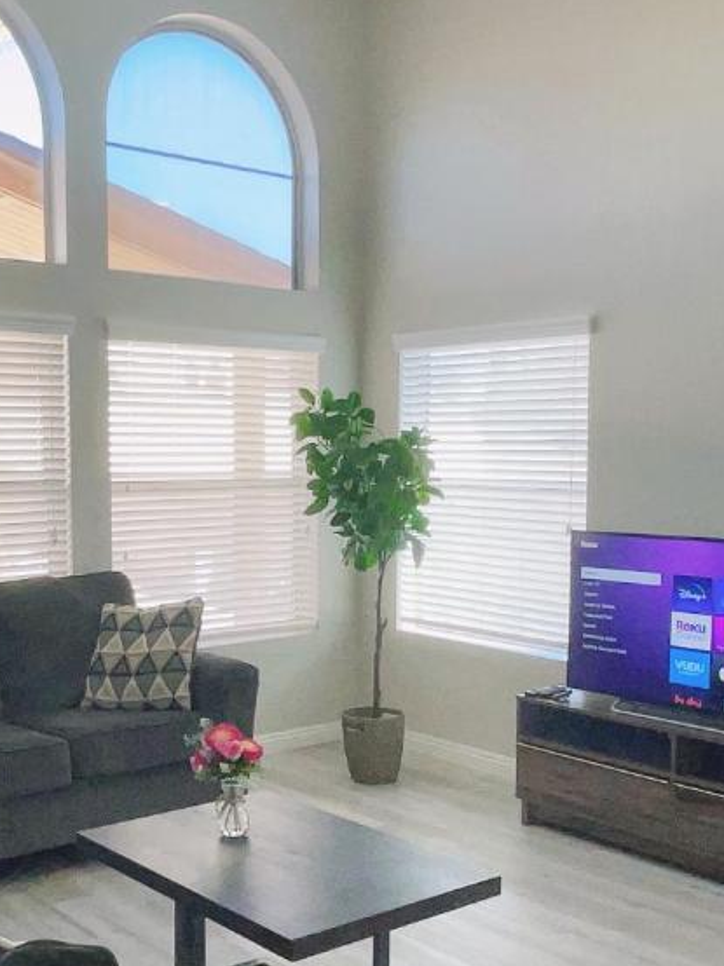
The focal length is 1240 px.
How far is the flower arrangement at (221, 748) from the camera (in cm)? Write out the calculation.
Endpoints: (189, 752), (264, 752)
Real span: about 18.8 cm
Span in the image = 264 - 189 = 75 px
Distance from the camera = focal length * real span / span in the image = 1240 * 18.8 / 75 = 310.8 cm
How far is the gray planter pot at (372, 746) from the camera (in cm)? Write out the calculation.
Endpoints: (371, 706), (371, 786)
Real span: about 34.7 cm
Span in the image = 786 - 706 = 80 px
Distance from the camera = focal length * real span / span in the image = 1240 * 34.7 / 80 = 537.9 cm
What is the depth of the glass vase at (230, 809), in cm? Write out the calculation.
Endpoints: (231, 779), (233, 839)
Real span: about 15.6 cm
Span in the image = sqrt((233 - 231)^2 + (839 - 779)^2) = 60 px
Distance from the camera = focal length * real span / span in the image = 1240 * 15.6 / 60 = 322.4 cm
